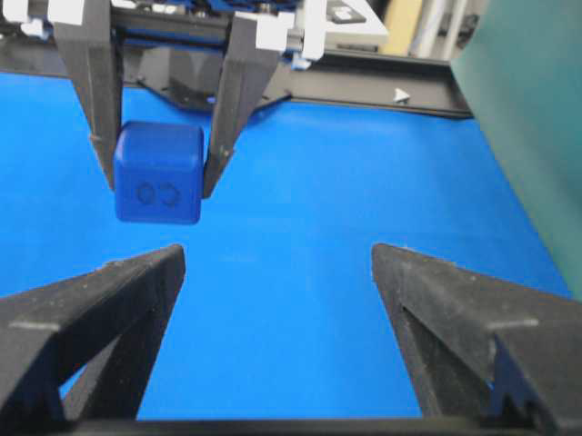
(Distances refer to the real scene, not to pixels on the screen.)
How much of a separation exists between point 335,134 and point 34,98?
0.353 m

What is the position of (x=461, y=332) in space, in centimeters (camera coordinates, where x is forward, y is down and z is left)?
(9.9, 1.8, -2.9)

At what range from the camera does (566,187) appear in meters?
0.599

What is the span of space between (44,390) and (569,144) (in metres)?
0.619

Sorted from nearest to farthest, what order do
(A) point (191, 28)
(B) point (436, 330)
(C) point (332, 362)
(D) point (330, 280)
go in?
(B) point (436, 330), (A) point (191, 28), (C) point (332, 362), (D) point (330, 280)

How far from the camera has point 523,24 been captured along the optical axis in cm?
71.5

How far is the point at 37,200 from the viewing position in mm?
553

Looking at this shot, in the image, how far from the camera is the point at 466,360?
0.321 feet

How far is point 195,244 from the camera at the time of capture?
54.5 centimetres

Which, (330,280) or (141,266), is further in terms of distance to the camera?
(330,280)

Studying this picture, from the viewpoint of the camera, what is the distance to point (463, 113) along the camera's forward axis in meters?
0.793

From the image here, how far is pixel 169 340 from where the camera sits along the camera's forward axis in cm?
45.8

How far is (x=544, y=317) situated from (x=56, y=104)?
26.75 inches

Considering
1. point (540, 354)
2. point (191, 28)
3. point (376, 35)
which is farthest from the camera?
point (376, 35)

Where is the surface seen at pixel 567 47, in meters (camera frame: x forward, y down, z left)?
(0.624, -0.188, -0.297)

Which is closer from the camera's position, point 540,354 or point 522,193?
point 540,354

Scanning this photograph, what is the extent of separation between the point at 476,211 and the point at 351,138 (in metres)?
0.170

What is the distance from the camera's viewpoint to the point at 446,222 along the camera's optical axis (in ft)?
2.056

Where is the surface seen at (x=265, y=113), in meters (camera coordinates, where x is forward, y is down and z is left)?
(0.729, -0.138, 0.026)

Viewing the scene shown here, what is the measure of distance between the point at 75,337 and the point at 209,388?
0.355 metres

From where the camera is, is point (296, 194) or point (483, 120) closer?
point (296, 194)

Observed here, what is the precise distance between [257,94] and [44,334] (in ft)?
0.577

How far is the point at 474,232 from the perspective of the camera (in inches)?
24.45
